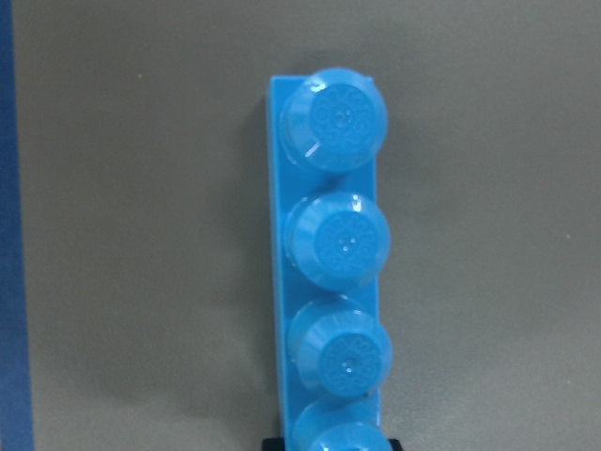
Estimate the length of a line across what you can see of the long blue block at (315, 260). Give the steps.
True span ≈ 3.3 cm
Opposite edges: (273, 261), (386, 259)
Span in the image = √((386 − 273)² + (261 − 259)²) = 113 px
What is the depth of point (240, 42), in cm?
14.5
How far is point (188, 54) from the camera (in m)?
0.143
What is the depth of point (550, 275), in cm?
17.5
